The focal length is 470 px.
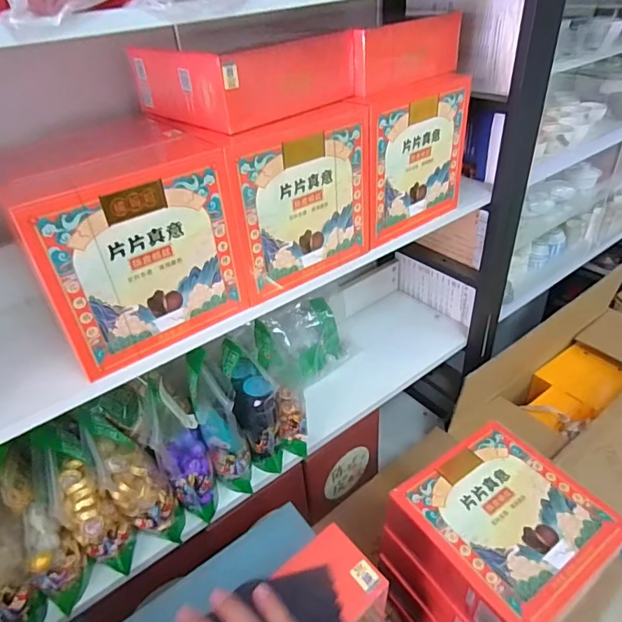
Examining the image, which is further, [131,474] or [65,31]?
[131,474]

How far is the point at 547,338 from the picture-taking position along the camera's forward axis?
1420mm

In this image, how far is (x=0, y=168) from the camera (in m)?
0.542

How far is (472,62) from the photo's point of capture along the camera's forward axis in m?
0.808

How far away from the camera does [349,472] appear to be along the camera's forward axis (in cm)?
103.8

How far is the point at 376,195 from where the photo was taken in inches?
26.28

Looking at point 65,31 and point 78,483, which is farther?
point 78,483

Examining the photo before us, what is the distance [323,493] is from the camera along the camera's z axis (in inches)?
38.87

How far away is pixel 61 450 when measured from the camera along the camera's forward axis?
617 millimetres

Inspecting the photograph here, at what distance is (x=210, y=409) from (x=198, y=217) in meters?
0.317

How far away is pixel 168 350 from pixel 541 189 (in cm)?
98.9

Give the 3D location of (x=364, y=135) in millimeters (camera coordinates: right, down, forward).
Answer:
(68, -222, 601)

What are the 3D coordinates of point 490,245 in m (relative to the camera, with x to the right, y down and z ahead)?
(0.343, -0.125, 0.903)

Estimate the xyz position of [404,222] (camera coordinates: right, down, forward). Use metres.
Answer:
(0.146, -0.137, 0.737)

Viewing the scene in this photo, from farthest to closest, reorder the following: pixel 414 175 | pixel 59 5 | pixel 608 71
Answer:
pixel 608 71, pixel 414 175, pixel 59 5

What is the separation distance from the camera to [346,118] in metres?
0.575

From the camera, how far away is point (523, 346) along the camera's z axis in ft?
4.576

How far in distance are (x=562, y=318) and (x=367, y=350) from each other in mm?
735

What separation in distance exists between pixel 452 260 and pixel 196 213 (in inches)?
25.46

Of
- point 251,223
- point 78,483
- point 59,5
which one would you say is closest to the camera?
point 59,5

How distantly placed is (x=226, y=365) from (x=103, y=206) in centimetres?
37.1

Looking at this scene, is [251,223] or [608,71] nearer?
[251,223]

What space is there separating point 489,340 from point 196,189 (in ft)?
2.578
